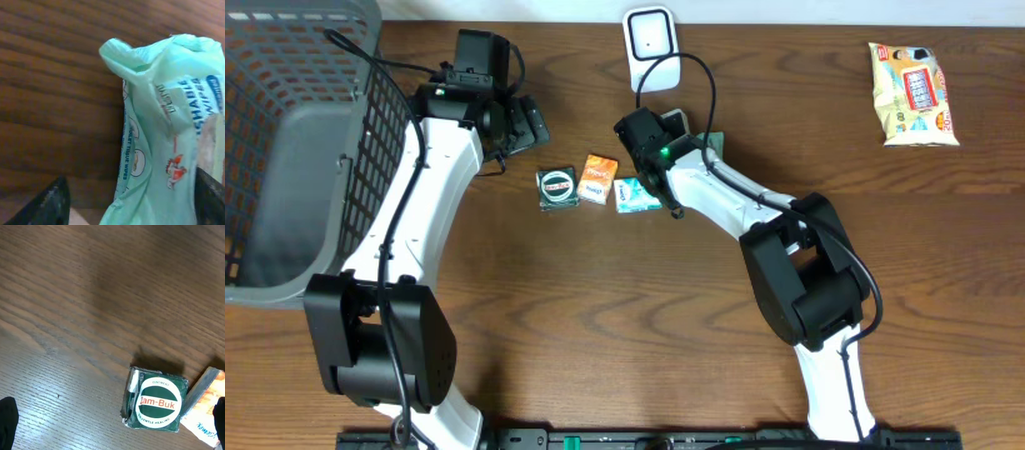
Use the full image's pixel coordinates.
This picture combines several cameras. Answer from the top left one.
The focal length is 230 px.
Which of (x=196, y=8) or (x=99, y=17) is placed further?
(x=196, y=8)

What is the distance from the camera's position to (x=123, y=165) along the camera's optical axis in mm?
102

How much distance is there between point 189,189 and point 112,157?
0.041 m

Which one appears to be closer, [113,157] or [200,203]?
[200,203]

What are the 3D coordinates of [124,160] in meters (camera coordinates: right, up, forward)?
(0.005, -0.022, 0.102)

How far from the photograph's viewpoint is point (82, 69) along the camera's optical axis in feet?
0.341

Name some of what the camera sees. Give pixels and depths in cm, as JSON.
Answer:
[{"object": "wipes packet", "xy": [171, 111], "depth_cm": 8.4}]

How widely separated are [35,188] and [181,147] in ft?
0.206

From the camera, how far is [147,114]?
8.9cm

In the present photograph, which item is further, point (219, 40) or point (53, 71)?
point (219, 40)

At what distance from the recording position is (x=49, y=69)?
0.098 m

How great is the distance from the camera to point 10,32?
91mm

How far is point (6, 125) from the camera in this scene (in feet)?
0.302

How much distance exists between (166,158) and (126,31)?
0.065 m

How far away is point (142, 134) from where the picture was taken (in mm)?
93

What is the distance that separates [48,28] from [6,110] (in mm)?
39

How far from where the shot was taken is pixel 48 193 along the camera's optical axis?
0.079 m

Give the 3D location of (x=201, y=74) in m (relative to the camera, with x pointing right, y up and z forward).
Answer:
(0.035, 0.015, 0.087)
